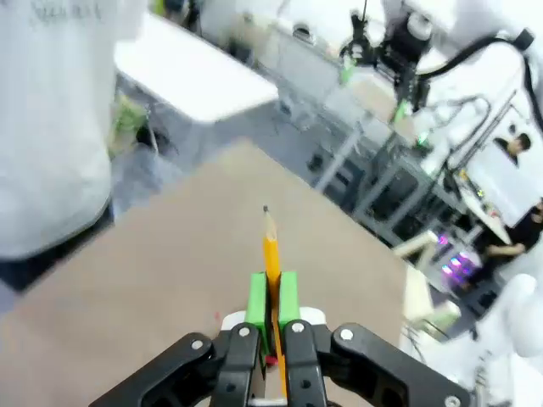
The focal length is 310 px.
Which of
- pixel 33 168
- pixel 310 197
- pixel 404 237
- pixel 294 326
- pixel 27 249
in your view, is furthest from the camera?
pixel 404 237

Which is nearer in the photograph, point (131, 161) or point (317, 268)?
point (317, 268)

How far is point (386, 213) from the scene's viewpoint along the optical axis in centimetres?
258.3

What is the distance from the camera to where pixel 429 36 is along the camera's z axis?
1.239ft

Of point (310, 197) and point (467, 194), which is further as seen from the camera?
point (467, 194)

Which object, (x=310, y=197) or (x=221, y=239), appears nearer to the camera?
(x=221, y=239)

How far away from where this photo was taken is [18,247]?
440 millimetres

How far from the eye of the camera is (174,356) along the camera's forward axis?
92mm

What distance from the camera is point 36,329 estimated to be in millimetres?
307

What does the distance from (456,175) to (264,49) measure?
10.274 ft

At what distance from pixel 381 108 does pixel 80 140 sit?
223.9 centimetres

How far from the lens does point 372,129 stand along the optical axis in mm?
3989

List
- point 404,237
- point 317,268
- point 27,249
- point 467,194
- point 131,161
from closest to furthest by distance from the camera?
point 27,249, point 317,268, point 131,161, point 467,194, point 404,237

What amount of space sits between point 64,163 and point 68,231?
160mm

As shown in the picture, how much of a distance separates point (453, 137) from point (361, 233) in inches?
76.55

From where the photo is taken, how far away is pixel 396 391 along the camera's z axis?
77 millimetres

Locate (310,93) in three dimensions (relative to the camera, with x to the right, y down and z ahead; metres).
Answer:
(0.530, -1.640, 4.120)

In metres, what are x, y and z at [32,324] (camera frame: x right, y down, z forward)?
(-0.328, 0.157, 0.308)

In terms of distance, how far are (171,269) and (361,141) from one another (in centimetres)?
397.6

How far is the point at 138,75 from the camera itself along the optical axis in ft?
2.775

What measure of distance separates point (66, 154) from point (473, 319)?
133.84 inches

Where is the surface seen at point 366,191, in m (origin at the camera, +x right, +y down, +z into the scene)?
(0.835, -0.166, 2.663)

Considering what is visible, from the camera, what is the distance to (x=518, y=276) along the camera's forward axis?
2.110ft
